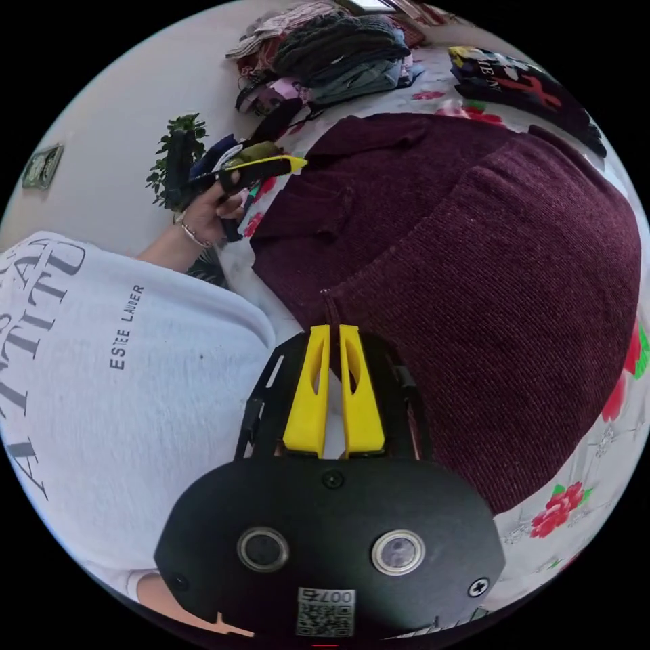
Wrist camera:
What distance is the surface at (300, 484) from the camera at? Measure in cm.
4.3

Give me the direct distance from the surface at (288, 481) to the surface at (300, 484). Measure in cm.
0.4

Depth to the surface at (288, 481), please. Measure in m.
0.044

